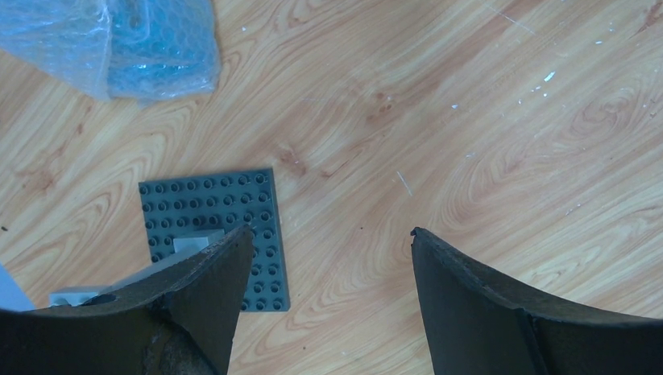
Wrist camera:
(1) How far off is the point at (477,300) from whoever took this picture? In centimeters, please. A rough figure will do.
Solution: 8 centimetres.
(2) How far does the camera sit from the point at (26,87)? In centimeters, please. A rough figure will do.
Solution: 34 centimetres.
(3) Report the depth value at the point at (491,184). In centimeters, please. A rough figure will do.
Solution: 27 centimetres.
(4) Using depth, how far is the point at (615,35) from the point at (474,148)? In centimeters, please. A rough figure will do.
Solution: 12 centimetres.
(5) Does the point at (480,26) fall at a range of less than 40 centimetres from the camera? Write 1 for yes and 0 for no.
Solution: 1
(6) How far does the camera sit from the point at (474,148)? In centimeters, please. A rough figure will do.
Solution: 27 centimetres.
